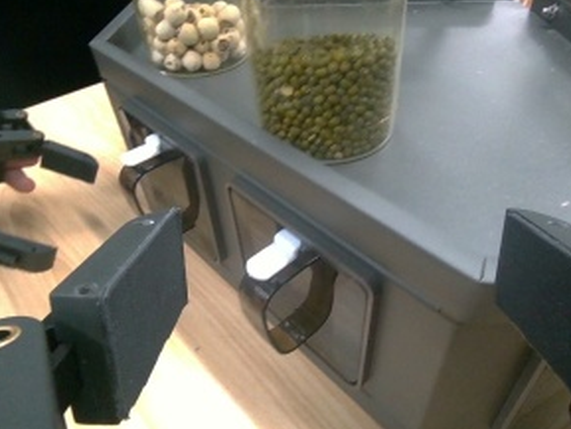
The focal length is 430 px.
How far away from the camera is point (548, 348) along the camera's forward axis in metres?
0.078

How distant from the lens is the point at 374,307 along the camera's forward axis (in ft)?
0.508

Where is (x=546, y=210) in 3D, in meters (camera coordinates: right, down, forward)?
(0.107, -0.002, 0.170)

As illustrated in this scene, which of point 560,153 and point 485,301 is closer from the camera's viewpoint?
point 485,301

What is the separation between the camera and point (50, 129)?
0.485m

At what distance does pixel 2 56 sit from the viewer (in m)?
0.625

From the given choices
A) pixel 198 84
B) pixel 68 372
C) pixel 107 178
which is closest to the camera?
pixel 68 372

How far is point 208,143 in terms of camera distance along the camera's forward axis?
20.6cm

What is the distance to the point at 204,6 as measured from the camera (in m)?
0.250

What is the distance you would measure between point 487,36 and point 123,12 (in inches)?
10.15

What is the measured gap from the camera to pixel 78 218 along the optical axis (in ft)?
1.219

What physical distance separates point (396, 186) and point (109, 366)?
0.456 ft

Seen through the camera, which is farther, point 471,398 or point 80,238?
point 80,238

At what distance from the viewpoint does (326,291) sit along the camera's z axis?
0.595 feet

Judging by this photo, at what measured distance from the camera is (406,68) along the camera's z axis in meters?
0.261

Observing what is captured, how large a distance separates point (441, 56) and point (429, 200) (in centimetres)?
14.5

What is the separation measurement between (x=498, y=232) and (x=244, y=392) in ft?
0.556

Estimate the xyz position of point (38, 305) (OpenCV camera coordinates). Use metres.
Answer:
(-0.170, 0.062, 0.304)

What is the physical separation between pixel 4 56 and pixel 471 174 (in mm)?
688

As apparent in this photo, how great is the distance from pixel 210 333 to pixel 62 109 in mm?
383

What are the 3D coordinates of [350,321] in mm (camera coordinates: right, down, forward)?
(27, 44, 176)

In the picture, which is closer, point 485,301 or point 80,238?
point 485,301

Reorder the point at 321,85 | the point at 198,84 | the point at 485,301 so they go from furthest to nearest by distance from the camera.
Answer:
the point at 198,84, the point at 321,85, the point at 485,301
